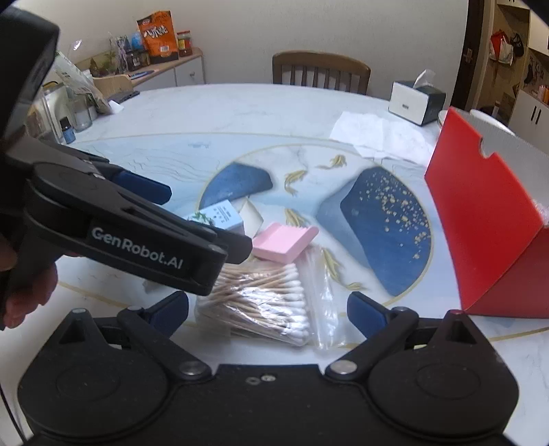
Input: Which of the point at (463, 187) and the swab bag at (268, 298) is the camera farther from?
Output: The point at (463, 187) lies farther out.
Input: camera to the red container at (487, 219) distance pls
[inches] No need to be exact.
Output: 6 inches or so.
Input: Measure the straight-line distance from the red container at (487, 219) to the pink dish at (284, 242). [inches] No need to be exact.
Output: Close to 7 inches.
